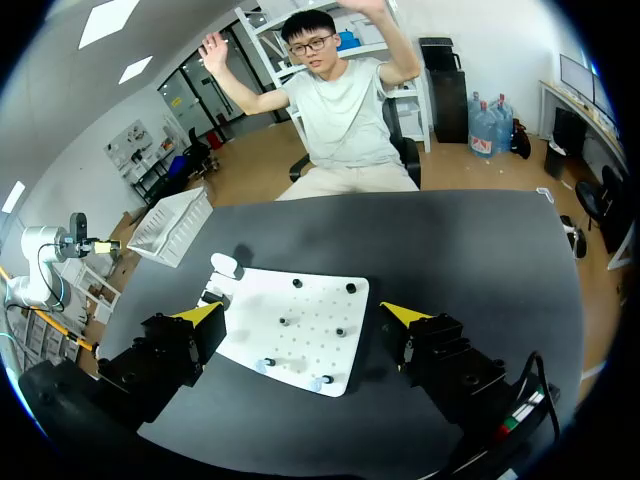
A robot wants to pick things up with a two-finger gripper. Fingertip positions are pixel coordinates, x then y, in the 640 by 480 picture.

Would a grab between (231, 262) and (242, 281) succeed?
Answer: No

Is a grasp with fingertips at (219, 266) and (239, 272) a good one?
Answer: No

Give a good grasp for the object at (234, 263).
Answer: [[219, 282], [237, 256]]

